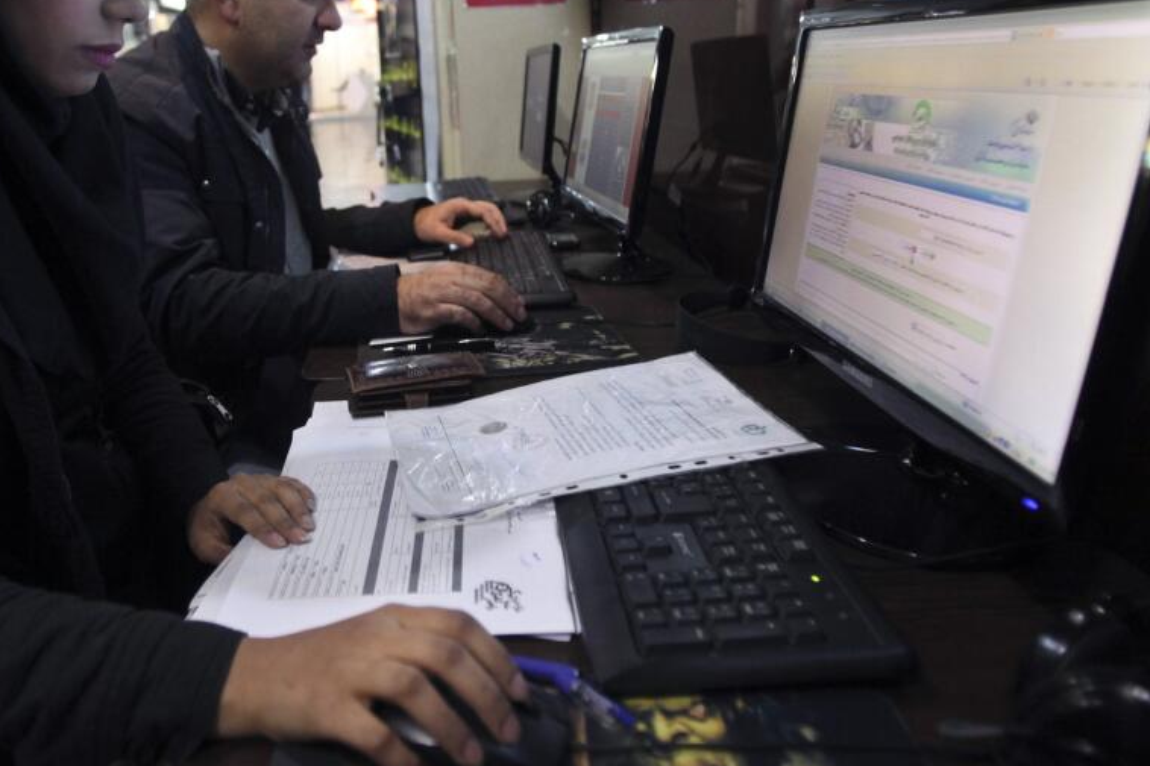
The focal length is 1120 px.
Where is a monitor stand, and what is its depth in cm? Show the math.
Location: (909, 507)
Edges: (774, 463), (1055, 536)
Apparent size = √((1055 − 774)² + (536 − 463)²) = 290 px
Actual size ≈ 18.4 cm
Depth = focal length × actual size ÷ apparent size = 1120 × 18.4 ÷ 290 = 71.1 cm
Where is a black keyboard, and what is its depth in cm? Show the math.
Location: (713, 587)
Edges: (565, 543), (906, 648)
Apparent size = √((906 − 565)² + (648 − 543)²) = 357 px
Actual size ≈ 19.0 cm
Depth = focal length × actual size ÷ apparent size = 1120 × 19.0 ÷ 357 = 59.6 cm
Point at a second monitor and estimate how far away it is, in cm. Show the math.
Location: (618, 146)
Edges: (609, 281), (624, 31)
Apparent size = √((624 − 609)² + (281 − 31)²) = 250 px
Actual size ≈ 34.7 cm
Depth = focal length × actual size ÷ apparent size = 1120 × 34.7 ÷ 250 = 155.5 cm
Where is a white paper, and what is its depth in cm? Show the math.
Location: (578, 434)
Edges: (401, 463), (779, 419)
Apparent size = √((779 − 401)² + (463 − 419)²) = 381 px
Actual size ≈ 28.1 cm
Depth = focal length × actual size ÷ apparent size = 1120 × 28.1 ÷ 381 = 82.6 cm
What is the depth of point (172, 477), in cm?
101.6
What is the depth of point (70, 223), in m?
0.871
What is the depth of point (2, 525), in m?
0.816
